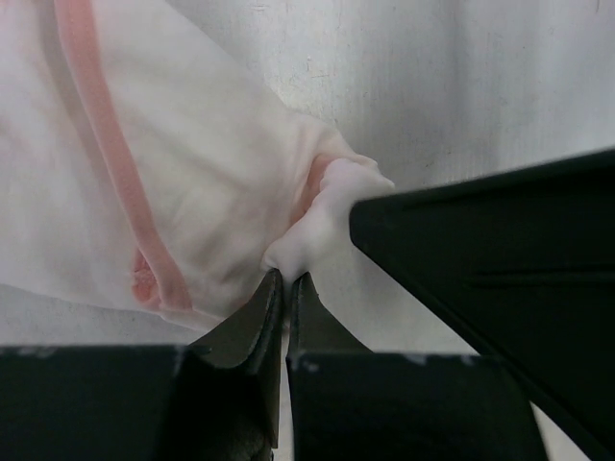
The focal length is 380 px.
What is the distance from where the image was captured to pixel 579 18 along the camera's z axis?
0.19 meters

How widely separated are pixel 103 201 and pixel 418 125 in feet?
0.44

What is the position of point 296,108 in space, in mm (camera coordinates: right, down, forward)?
(-4, -49, 147)

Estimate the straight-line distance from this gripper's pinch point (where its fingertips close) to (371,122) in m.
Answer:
0.07

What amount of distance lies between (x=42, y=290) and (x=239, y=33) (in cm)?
11.3

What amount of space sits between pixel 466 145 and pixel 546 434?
23.7 centimetres

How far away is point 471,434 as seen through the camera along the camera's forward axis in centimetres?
2.9

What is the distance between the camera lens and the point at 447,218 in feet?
0.31

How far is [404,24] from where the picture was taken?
0.509 ft

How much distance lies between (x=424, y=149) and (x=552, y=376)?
117 mm

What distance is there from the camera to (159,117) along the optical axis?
12.8cm

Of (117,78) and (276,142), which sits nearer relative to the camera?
(117,78)

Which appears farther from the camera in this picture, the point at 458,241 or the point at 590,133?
the point at 590,133

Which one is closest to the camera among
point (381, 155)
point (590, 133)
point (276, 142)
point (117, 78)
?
point (117, 78)

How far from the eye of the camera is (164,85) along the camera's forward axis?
0.416 ft

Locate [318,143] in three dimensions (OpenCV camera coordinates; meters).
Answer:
(0.005, -0.036, 0.149)

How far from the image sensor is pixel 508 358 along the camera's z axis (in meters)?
0.09

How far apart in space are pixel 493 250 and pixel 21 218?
5.61 inches

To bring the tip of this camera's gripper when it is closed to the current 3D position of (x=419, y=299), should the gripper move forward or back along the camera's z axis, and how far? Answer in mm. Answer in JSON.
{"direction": "back", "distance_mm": 49}

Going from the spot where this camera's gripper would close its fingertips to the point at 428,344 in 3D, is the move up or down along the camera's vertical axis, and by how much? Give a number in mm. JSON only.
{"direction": "down", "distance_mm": 43}

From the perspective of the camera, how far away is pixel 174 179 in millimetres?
136

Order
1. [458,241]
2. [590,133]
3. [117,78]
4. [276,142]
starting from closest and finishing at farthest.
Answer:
[458,241]
[117,78]
[276,142]
[590,133]

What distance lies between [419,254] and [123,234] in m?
0.10

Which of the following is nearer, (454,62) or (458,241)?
(458,241)

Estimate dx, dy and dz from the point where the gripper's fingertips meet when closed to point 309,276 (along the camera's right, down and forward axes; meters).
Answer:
(0.007, -0.002, -0.014)

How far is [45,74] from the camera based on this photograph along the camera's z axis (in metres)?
0.12

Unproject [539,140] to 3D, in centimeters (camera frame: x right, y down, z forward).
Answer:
(12.6, -5.1, 20.1)
